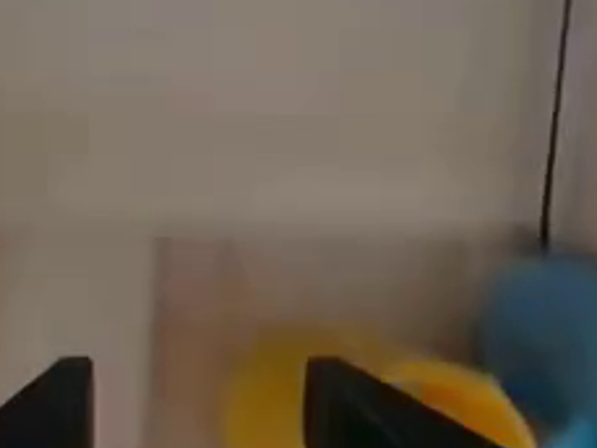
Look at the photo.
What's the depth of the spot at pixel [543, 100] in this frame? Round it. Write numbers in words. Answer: eight inches
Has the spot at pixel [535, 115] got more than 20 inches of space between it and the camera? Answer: no
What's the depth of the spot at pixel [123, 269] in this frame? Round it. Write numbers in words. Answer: thirteen inches
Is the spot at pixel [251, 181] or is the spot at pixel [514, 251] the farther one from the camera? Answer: the spot at pixel [514, 251]
